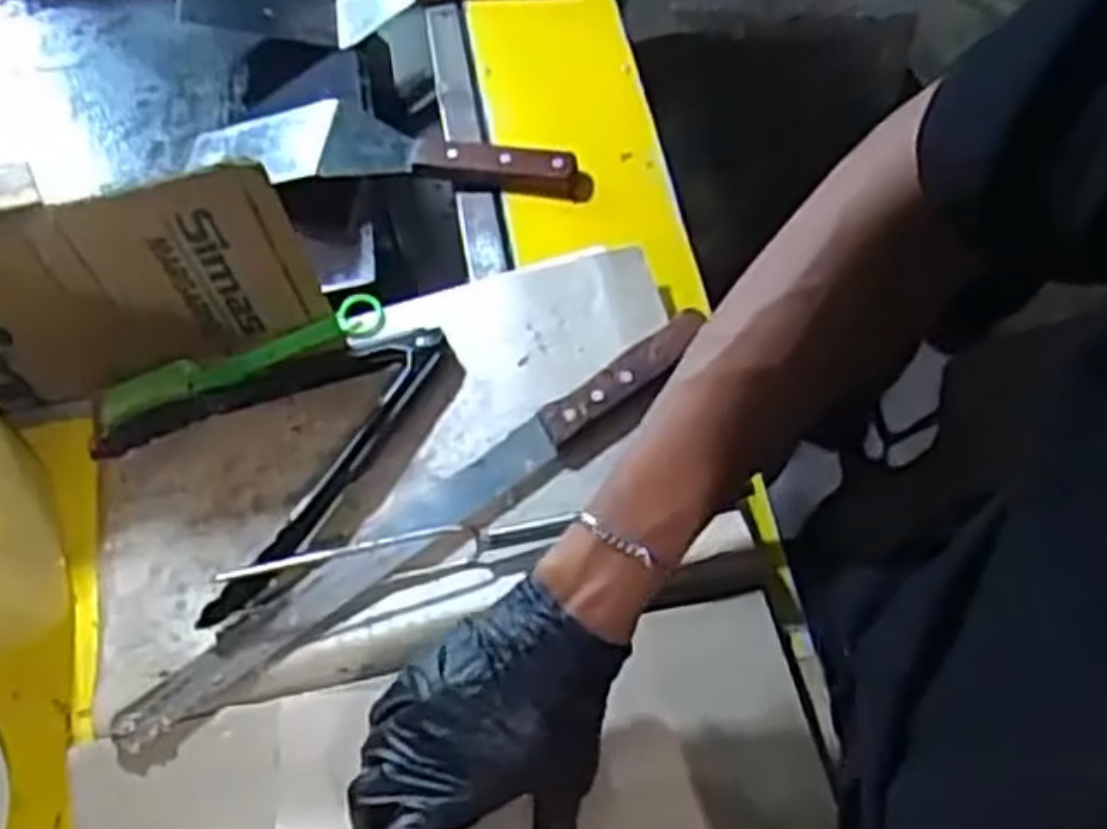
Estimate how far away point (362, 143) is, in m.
0.791
